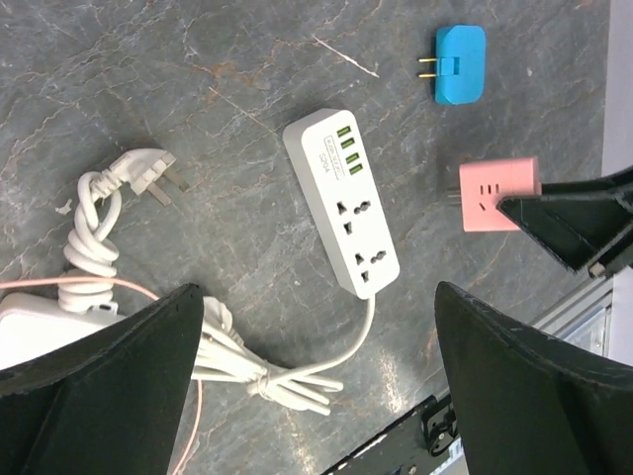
From the camera, how far is the spot at pixel [445, 145]? 416 millimetres.
Distance of the white socket strip located at [345, 213] from the lens? 340 millimetres.
Camera-to-spot at pixel [398, 216] range? 409 millimetres.
the depth at the blue plug? 371 millimetres.
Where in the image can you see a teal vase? The camera can't see the teal vase from here.
